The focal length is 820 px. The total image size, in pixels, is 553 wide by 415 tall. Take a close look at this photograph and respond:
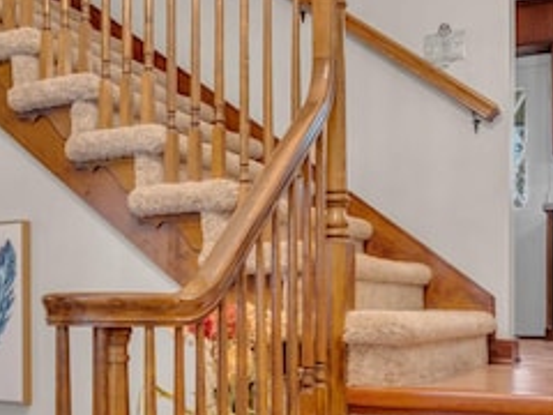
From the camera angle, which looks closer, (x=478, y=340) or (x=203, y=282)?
(x=203, y=282)

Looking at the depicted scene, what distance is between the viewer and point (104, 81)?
2.82m

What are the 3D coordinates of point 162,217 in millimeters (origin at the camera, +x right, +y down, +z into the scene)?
(-377, 37, 2685)

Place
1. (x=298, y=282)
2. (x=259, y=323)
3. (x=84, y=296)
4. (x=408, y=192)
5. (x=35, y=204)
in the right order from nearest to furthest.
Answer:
(x=84, y=296), (x=259, y=323), (x=298, y=282), (x=35, y=204), (x=408, y=192)

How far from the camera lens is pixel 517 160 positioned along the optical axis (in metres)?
6.51

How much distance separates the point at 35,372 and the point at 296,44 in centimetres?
152

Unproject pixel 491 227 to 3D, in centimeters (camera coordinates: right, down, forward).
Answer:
(84, 9, 336)

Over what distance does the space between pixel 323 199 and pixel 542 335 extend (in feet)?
14.4

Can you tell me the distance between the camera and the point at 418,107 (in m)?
3.54

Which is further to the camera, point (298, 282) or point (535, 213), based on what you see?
point (535, 213)

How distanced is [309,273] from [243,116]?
1.91 feet

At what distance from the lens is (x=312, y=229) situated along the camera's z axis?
6.78 ft

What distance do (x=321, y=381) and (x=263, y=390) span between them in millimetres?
332

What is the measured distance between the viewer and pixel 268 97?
7.57 feet

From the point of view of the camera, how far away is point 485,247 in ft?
11.0

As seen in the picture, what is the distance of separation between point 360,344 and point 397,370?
12 cm

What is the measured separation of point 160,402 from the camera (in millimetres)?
2577

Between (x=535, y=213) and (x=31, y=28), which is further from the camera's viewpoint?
(x=535, y=213)

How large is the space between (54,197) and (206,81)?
4.59ft

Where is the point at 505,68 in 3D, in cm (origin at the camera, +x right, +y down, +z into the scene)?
(89, -54, 343)

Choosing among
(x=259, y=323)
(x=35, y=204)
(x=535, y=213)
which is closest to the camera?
(x=259, y=323)

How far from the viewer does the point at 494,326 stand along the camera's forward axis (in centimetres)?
323

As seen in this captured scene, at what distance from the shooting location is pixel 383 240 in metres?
3.54
